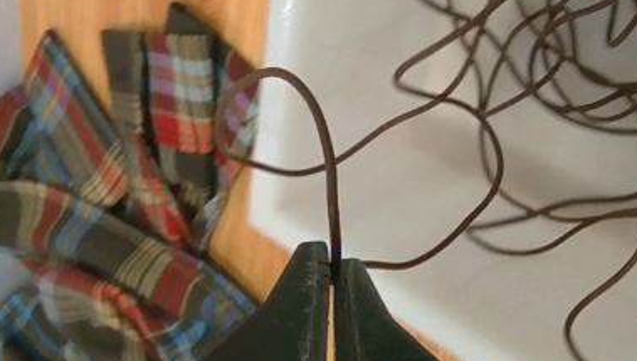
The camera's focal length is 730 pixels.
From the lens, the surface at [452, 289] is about 20.6 centimeters away.
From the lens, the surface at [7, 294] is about 55.6 centimeters away.
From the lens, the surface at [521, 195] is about 25.1 centimeters away.
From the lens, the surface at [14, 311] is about 49.2 centimeters away.
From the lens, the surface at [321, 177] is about 23.3 centimeters away.
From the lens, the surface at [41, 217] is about 45.0 centimeters away.
